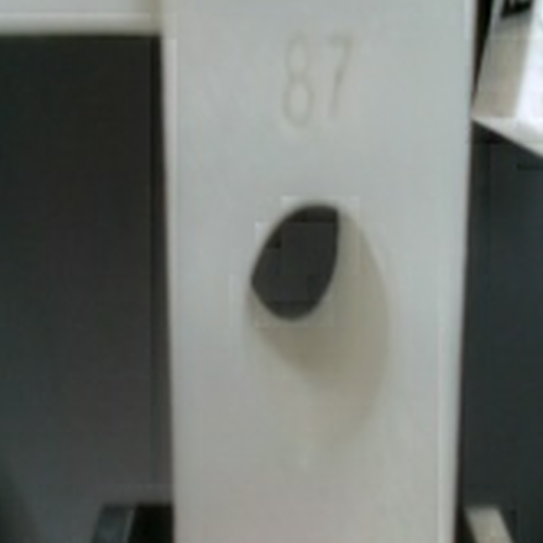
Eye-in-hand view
Does the camera see the point at x=148, y=318 from a shorter distance than the point at x=534, y=80? True or false?

False

distance camera the point at x=165, y=456

About 7.8 inches

what is distance between the point at x=148, y=318 and the point at x=57, y=194

About 1.6 inches

From this vantage point, how far off is the point at x=4, y=279?

About 7.5 inches

